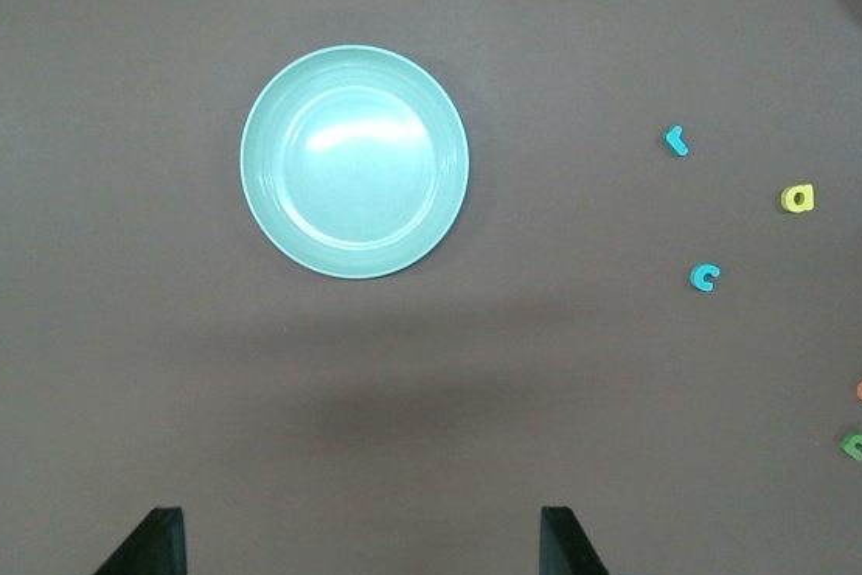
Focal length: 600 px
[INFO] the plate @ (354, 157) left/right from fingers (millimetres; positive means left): 33
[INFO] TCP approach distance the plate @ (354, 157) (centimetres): 38.7
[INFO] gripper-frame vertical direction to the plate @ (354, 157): up
